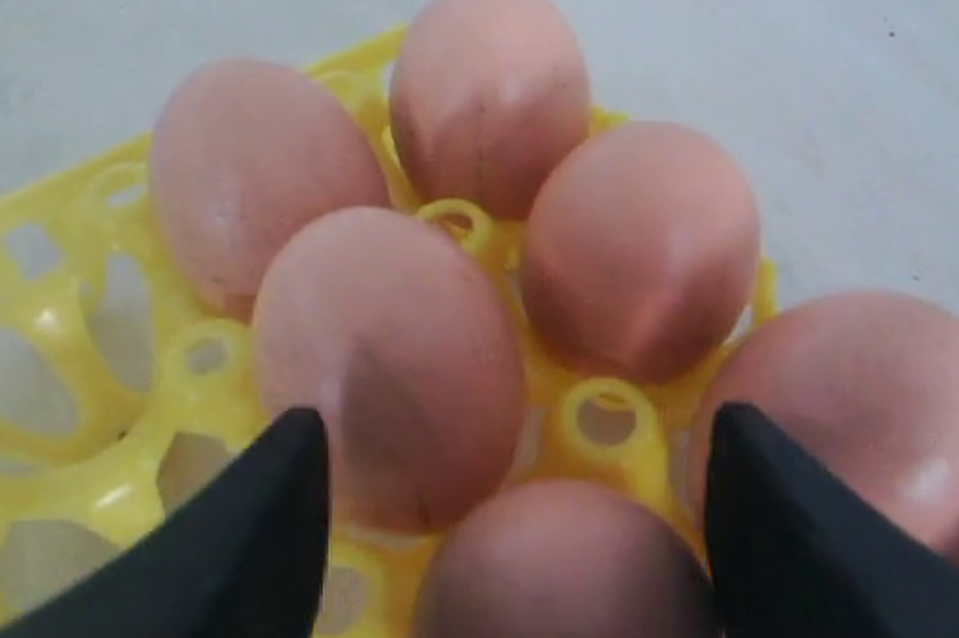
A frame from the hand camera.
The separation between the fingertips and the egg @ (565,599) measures 0.7 in.
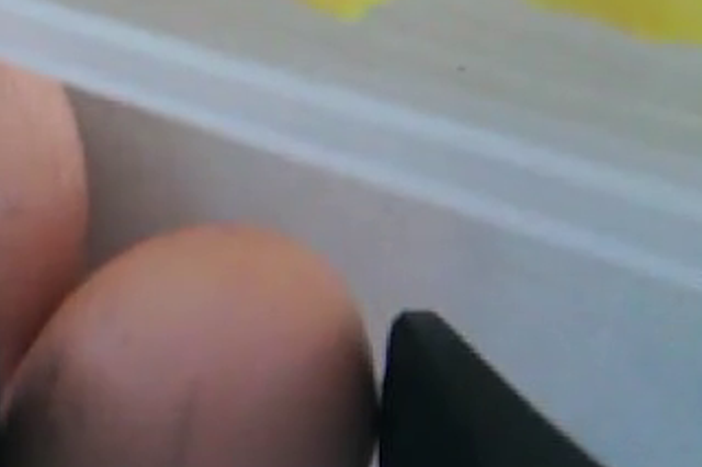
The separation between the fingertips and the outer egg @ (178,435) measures 0.5 in.
